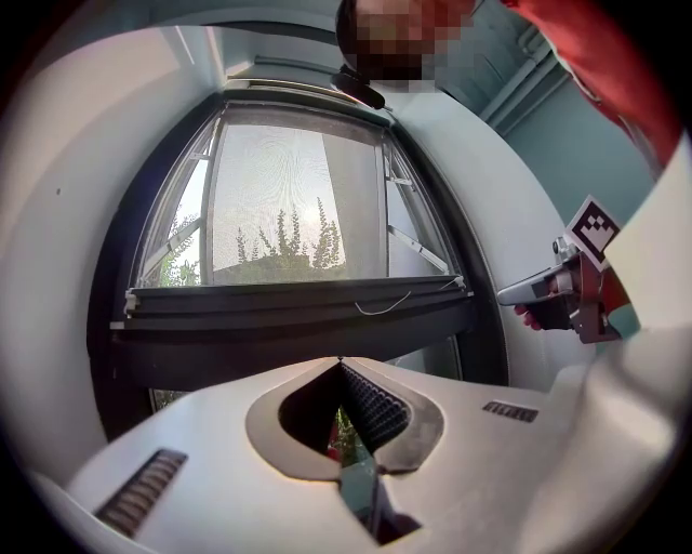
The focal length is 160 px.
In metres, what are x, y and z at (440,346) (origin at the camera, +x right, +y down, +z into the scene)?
(0.281, 0.205, 0.422)

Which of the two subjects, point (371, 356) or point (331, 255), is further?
point (331, 255)

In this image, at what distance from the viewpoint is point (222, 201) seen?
442 mm

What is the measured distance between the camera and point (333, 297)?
0.763ft

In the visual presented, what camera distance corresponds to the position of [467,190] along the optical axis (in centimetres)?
38.2

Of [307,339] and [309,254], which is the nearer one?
[307,339]

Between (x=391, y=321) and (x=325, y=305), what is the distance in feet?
0.378

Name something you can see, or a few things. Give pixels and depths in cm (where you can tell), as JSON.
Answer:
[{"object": "dark bar", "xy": [292, 302], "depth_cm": 20.9}, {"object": "screen", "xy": [292, 206], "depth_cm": 54.0}, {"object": "window", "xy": [108, 271]}, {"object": "thin white cord", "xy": [377, 313]}]

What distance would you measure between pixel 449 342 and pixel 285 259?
0.578m

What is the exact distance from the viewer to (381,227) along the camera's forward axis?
0.679 m

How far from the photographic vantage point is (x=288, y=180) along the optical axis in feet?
1.721

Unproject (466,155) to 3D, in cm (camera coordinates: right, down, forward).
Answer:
(36.3, -36.6, 35.5)

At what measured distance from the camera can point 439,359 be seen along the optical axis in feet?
1.382

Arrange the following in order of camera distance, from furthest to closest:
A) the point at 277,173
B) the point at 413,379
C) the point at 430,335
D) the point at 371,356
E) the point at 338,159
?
the point at 338,159
the point at 277,173
the point at 430,335
the point at 371,356
the point at 413,379

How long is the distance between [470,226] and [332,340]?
1.546ft

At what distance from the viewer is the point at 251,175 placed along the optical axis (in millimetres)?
472

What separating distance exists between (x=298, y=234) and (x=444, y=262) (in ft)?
1.586

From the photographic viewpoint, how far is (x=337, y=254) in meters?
0.622
